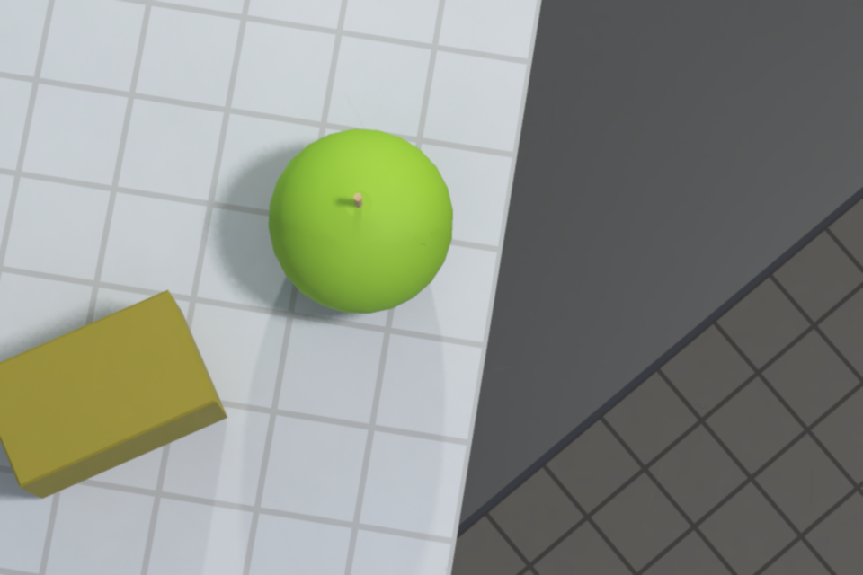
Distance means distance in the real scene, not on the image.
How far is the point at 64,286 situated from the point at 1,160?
1.92 inches

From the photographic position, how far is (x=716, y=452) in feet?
5.360

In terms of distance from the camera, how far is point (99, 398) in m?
0.731

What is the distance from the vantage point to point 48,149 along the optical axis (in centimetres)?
79.1

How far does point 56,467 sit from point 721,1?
277 mm

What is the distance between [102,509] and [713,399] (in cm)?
92.2

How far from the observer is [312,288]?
746 mm

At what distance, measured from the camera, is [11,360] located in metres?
0.733

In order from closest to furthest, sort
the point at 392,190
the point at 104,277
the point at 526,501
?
the point at 392,190 → the point at 104,277 → the point at 526,501

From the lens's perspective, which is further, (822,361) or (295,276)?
(822,361)

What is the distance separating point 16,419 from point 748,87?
0.271 meters

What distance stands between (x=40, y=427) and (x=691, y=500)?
95.4 centimetres

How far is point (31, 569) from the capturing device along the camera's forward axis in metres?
0.767

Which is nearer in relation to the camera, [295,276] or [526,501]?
[295,276]

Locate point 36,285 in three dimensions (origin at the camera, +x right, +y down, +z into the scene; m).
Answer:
(-0.133, -0.001, 0.783)

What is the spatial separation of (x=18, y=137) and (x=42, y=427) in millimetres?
115

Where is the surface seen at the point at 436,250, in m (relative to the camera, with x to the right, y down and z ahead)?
(0.002, -0.012, 0.744)

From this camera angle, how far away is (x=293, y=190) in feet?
2.428

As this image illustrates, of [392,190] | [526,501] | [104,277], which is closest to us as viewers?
[392,190]

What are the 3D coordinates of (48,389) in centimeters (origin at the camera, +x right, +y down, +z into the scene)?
(-12.1, 3.2, 73.2)

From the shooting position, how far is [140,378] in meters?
0.732

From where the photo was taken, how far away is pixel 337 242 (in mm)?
732

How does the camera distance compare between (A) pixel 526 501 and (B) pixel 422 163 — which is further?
(A) pixel 526 501
